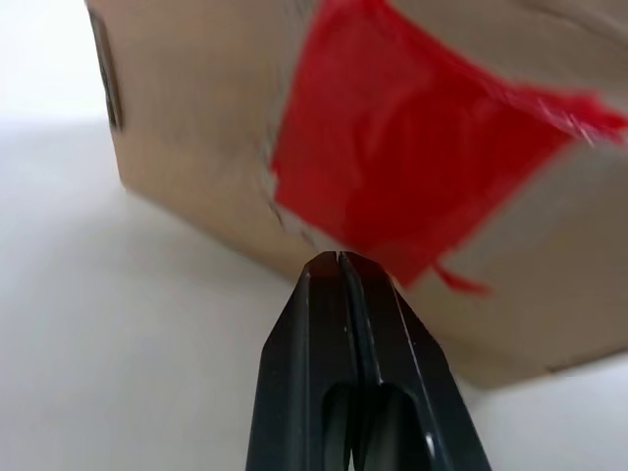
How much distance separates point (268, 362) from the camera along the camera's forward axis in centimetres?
6.1

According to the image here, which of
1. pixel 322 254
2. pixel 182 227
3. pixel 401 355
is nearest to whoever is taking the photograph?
pixel 401 355

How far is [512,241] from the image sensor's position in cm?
7.4

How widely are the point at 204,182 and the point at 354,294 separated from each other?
6.2 cm

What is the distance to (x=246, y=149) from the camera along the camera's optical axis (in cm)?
9.4

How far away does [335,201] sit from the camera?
0.289ft

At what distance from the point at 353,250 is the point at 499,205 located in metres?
0.036

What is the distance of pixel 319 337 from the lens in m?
0.061

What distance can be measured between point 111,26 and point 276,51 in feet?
0.160

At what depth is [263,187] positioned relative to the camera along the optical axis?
10.0 centimetres

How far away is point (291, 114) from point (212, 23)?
2.5cm

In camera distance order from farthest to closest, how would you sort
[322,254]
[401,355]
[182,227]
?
[182,227], [322,254], [401,355]

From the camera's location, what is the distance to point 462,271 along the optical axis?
8.5 cm

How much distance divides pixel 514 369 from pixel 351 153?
0.235ft

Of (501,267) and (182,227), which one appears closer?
(501,267)

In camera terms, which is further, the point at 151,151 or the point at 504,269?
the point at 151,151

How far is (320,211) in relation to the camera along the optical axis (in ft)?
0.307

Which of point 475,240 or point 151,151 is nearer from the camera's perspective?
point 475,240

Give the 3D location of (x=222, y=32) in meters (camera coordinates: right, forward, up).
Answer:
(-0.019, 0.079, 0.042)

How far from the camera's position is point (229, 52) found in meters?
0.082

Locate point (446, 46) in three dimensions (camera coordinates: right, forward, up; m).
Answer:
(0.021, 0.061, 0.031)

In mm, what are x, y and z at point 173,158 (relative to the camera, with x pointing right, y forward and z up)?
(-41, 112, 23)

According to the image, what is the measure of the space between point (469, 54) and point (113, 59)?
89 millimetres
